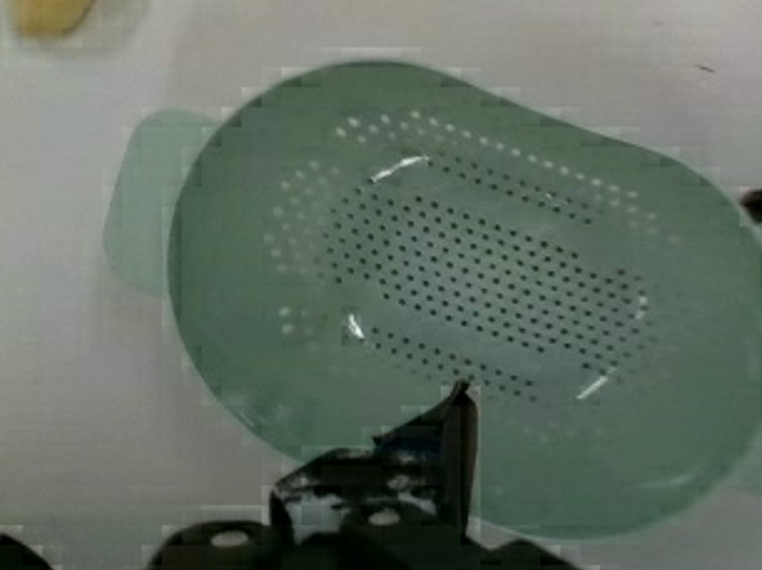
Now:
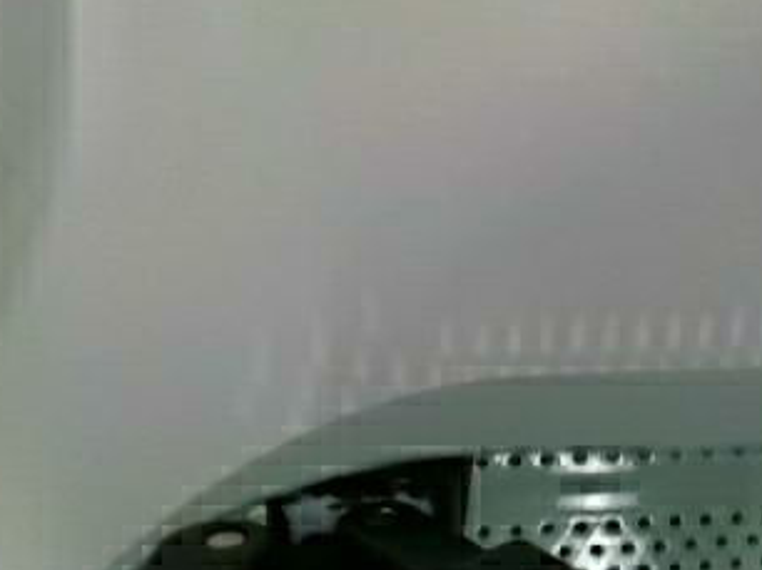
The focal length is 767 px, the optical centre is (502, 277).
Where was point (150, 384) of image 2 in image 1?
out of view
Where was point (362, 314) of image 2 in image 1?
out of view
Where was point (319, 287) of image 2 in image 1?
out of view
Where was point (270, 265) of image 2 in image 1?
out of view
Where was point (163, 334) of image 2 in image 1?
out of view
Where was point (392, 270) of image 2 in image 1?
out of view
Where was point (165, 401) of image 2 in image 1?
out of view
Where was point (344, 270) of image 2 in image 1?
out of view
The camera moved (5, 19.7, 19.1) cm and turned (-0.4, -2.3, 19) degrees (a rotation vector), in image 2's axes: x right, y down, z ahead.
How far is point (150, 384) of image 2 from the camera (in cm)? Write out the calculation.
Match in image 1: out of view, so can't triangulate
Depth ≈ 20.3 cm
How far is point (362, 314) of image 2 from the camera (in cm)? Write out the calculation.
Match in image 1: out of view, so can't triangulate
Depth ≈ 20.6 cm
